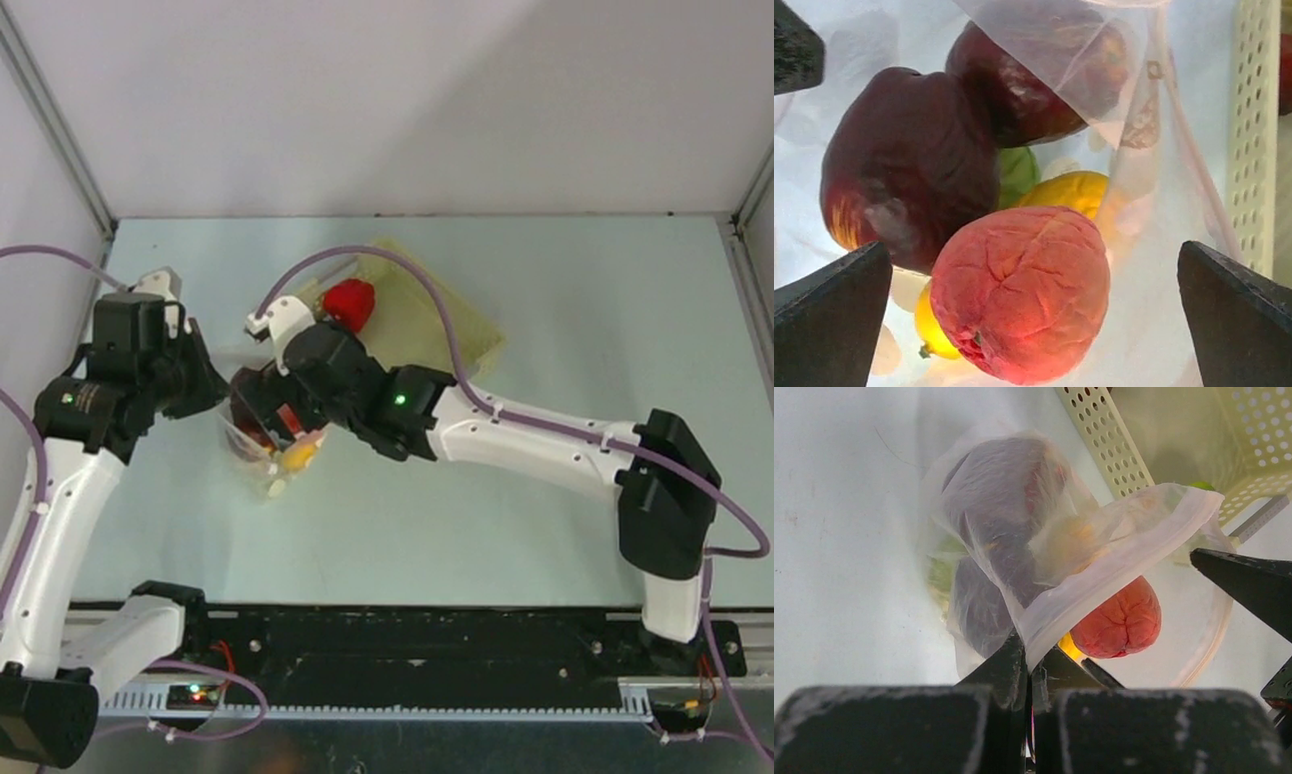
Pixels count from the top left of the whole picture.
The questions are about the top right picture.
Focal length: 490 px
Hey, is the pale yellow latticed basket seen at (1256, 147) within 8.5 cm of your fingertips right now? True or false? false
Hey, is the red wrinkled fruit seen at (1021, 290) within 2.5 cm of your fingertips right now? True or false? true
